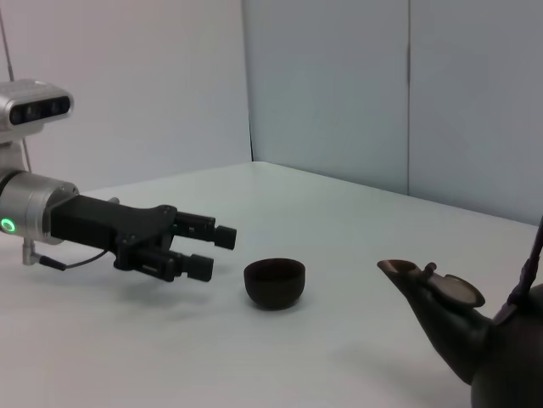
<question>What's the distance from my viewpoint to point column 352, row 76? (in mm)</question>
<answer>~753 mm</answer>
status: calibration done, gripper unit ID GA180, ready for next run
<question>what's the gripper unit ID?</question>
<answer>GA180</answer>
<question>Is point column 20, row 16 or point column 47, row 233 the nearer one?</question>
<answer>point column 47, row 233</answer>
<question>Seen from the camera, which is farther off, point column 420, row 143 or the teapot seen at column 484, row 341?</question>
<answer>point column 420, row 143</answer>
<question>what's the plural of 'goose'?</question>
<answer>geese</answer>
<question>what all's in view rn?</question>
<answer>A robot arm with a black gripper and a camera, a small dark bowl, a dark spouted pot, a white tabletop and pale wall panels.</answer>
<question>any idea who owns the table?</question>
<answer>Can't tell who owns it from a photo.</answer>
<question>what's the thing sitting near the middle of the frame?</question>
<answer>a small dark bowl</answer>
